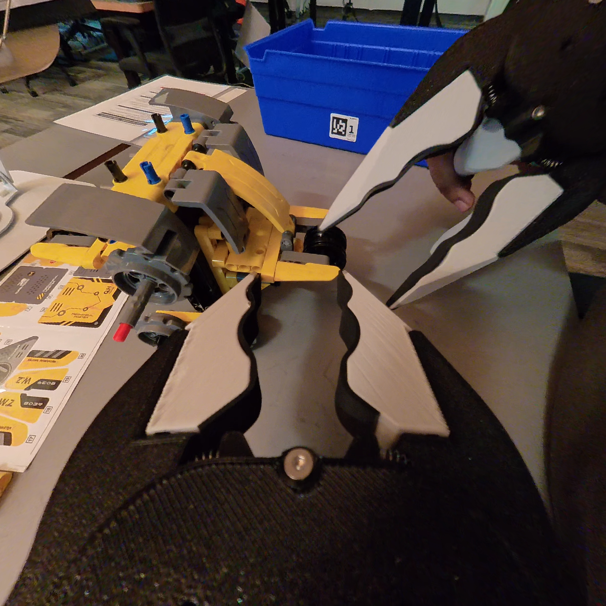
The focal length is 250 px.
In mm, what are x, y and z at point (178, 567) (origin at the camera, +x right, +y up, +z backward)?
(-19, -41, -40)

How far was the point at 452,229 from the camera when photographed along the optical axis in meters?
0.182

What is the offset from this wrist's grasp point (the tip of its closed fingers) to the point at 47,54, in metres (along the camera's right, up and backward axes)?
(-0.227, 0.207, -0.073)

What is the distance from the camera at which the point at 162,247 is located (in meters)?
0.107

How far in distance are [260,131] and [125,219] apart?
41.0 centimetres

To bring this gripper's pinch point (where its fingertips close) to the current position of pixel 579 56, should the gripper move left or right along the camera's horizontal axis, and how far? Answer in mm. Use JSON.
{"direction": "right", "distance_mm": 121}

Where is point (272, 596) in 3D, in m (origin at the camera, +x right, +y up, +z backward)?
(-0.004, -0.043, -0.037)

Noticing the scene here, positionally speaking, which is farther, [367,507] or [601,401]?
[601,401]

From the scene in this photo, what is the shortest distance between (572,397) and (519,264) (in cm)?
13.9

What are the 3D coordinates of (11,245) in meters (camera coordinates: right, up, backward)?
(-0.300, 0.059, -0.261)

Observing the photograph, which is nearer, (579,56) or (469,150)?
(579,56)

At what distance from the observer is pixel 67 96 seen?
2.513 meters

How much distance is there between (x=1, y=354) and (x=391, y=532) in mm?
293

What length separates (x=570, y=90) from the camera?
0.377 feet

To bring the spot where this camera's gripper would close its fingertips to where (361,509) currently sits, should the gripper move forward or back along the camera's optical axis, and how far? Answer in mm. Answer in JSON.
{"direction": "back", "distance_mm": 107}

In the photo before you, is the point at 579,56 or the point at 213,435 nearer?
the point at 213,435

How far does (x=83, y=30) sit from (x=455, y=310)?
5782 millimetres

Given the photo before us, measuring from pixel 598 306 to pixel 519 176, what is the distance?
0.127m

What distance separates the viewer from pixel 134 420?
6.4cm

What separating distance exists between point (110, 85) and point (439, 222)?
12.958 feet

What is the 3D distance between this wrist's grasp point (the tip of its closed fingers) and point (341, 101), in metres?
0.307

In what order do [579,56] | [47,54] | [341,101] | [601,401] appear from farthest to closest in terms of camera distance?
[341,101] → [47,54] → [601,401] → [579,56]

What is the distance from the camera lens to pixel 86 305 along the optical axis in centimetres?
22.3

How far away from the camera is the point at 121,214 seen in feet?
0.325

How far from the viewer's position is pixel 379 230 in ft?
0.916

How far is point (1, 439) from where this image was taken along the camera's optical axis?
164mm

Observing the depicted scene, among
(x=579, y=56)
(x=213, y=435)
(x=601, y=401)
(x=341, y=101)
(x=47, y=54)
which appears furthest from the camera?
(x=341, y=101)
